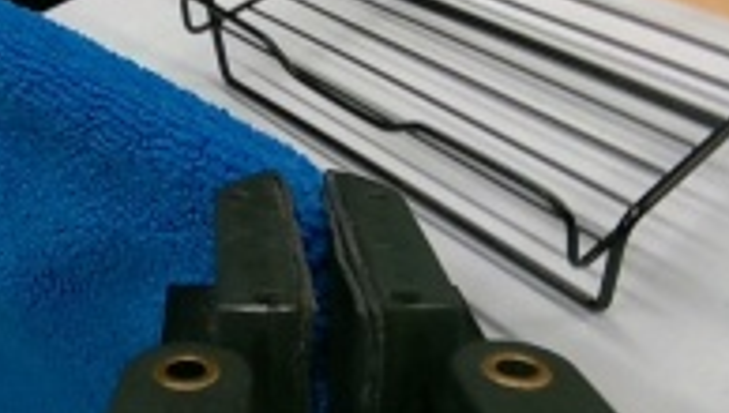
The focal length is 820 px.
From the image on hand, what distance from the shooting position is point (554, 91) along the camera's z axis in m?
0.363

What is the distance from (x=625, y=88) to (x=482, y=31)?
0.238 feet

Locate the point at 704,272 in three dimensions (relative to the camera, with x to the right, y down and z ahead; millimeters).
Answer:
(109, 21, 289)

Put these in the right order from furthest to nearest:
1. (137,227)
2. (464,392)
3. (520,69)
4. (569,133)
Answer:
1. (520,69)
2. (569,133)
3. (137,227)
4. (464,392)

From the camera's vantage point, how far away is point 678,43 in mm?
384

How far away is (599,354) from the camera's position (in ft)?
0.875

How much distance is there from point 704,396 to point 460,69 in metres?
0.178

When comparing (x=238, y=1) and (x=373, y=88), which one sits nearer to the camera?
(x=373, y=88)

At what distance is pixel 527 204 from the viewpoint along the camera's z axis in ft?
1.030

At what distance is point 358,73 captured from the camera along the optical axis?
1.240ft

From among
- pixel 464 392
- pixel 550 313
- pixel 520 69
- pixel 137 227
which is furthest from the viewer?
pixel 520 69

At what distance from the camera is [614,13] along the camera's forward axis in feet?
1.326

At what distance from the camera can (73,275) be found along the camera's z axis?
0.506ft

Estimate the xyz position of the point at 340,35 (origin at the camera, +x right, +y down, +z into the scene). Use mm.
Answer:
(-13, -84, 401)

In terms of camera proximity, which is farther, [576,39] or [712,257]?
[576,39]

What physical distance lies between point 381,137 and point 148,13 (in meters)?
0.167

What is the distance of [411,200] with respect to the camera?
0.318 metres

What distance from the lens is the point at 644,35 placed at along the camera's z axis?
391 mm

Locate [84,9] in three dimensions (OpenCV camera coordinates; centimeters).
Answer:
(-15.6, -11.0, 43.5)

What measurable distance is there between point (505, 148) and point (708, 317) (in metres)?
0.098

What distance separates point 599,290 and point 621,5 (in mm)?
186

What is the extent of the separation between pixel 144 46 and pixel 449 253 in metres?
0.202

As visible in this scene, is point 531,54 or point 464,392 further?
point 531,54
